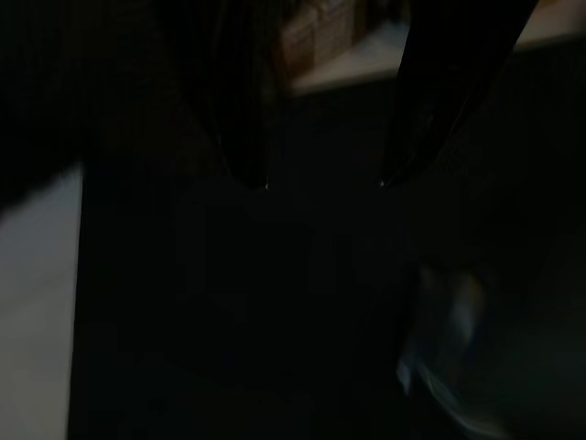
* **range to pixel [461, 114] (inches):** 2.8
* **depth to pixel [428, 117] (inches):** 2.8
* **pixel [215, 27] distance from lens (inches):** 2.5
